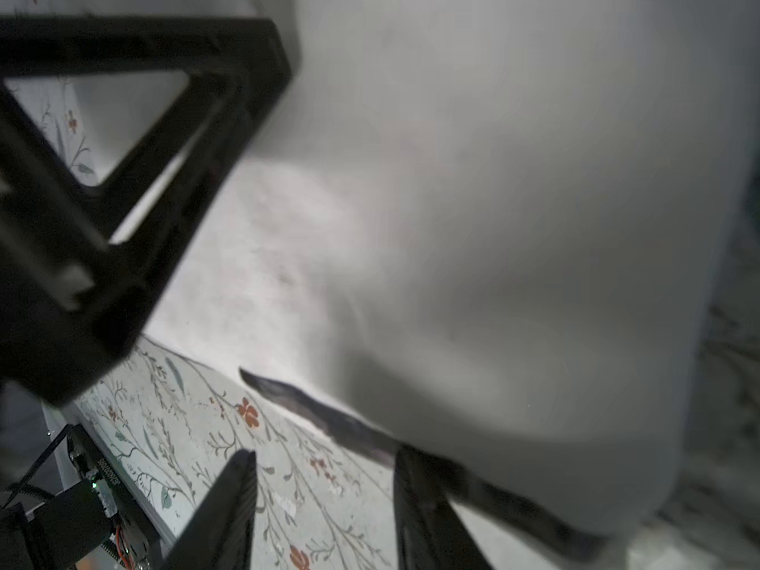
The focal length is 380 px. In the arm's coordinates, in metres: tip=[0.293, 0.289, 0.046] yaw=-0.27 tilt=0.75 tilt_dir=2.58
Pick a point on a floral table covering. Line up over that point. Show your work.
Floral table covering: at (179, 427)
Spot straight below the gripper: (399, 397)
Offset right in the image ≈ -0.159 m
Offset up in the image ≈ -0.095 m
Image right, in the arm's axes = (cos(yaw), sin(yaw)) = (cos(-0.27), sin(-0.27)) = (0.964, -0.267)
Image up, in the arm's axes = (-sin(yaw), cos(yaw)) = (0.267, 0.964)
Move = offset right × image right + offset up × image up = -0.159 × (0.964, -0.267) + (-0.095) × (0.267, 0.964) = (-0.179, -0.049) m
Target = tip + move = (0.293, 0.289) + (-0.179, -0.049) = (0.114, 0.240) m
Length of the move = √((-0.179)² + (-0.049)²) = 0.186 m
Lined up before the move (within 0.02 m)? 0.186 ≥ 0.02, so no
